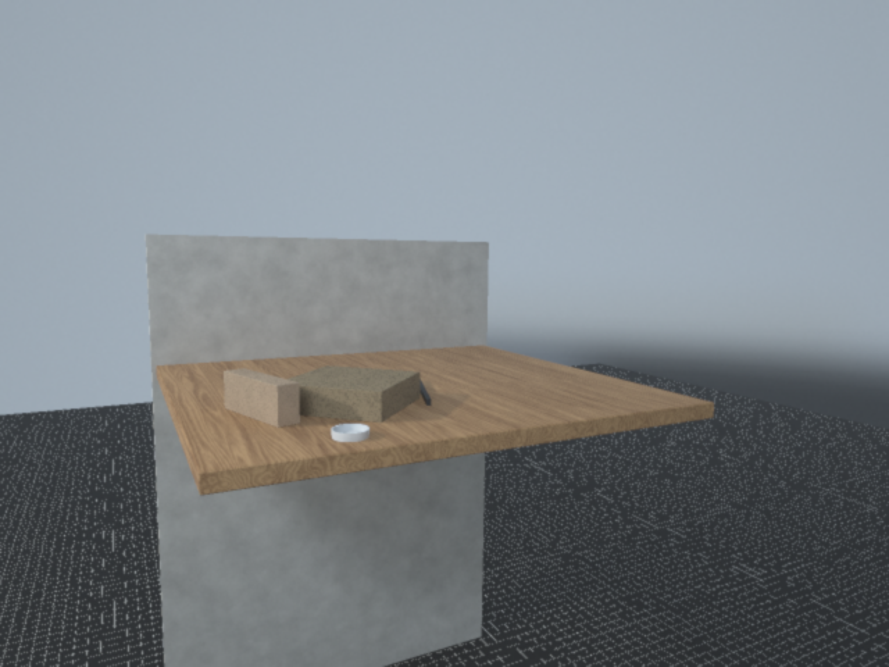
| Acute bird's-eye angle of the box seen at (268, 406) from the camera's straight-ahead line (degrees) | 46 |
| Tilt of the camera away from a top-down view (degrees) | 83 |
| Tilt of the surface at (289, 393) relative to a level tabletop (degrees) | 90 |
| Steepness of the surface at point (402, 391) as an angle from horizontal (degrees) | 89 |
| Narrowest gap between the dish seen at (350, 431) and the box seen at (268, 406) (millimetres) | 86 |
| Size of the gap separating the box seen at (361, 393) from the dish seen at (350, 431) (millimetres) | 59 |
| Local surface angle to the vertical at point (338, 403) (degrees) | 0 |
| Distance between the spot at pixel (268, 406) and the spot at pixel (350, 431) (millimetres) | 141 |
